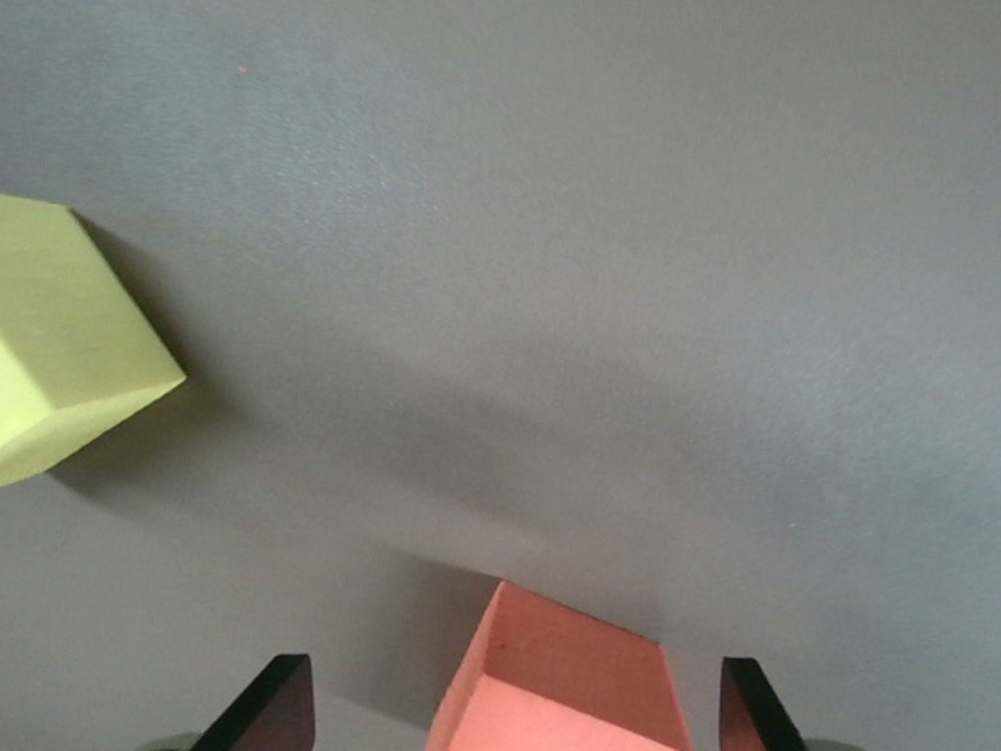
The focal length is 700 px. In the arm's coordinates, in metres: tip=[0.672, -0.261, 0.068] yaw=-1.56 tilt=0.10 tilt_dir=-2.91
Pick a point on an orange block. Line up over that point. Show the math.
Orange block: at (555, 741)
Where the gripper would land: (522, 605)
Gap right in the picture ≈ 0.010 m
Gap up in the picture ≈ -0.021 m
Picture right, in the arm's axes = (cos(yaw), sin(yaw)) = (cos(-1.56), sin(-1.56)) = (0.011, -1.000)
Picture up, in the arm's axes = (-sin(yaw), cos(yaw)) = (1.000, 0.011)
Move = gap right × picture right + gap up × picture up = 0.010 × (0.011, -1.000) + (-0.021) × (1.000, 0.011) = (-0.021, -0.010) m
Target = tip + move = (0.672, -0.261) + (-0.021, -0.010) = (0.651, -0.271) m
Distance to move = √((-0.021)² + (-0.010)²) = 0.023 m
Lined up before the move (within 0.02 m)? 0.023 ≥ 0.02, so no
